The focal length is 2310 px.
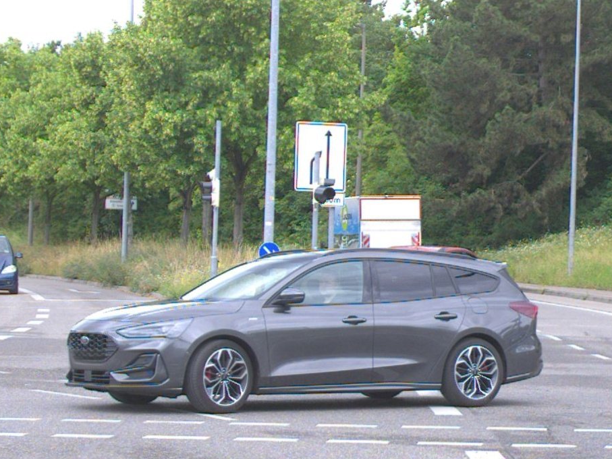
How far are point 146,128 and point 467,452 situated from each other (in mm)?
56412

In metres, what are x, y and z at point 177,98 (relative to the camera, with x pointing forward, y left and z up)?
(62.46, 3.46, 3.51)

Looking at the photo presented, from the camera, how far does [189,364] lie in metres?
20.3

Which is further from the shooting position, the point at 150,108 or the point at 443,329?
the point at 150,108

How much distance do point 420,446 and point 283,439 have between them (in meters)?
1.18

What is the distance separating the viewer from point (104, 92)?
262ft

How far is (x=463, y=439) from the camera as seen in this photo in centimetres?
1787

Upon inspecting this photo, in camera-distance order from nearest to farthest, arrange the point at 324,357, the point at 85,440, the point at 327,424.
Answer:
the point at 85,440, the point at 327,424, the point at 324,357

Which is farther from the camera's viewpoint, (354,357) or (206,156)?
(206,156)

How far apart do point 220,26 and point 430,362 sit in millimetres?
43829

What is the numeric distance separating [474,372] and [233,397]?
2.54 meters

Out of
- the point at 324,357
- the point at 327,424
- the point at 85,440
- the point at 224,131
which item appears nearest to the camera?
the point at 85,440

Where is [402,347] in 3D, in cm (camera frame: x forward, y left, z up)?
(2098, -88, -106)

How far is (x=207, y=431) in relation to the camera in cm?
1820

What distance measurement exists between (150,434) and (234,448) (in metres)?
1.48

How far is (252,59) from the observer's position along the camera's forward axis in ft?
211

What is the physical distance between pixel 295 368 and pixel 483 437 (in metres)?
2.75

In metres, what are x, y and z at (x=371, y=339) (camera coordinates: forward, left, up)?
(20.77, -0.59, -0.98)

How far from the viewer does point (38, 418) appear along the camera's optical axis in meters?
19.4

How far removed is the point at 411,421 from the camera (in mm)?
19790

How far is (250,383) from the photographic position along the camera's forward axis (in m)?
20.3

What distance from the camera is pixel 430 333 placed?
2120 centimetres

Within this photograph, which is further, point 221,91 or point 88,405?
point 221,91
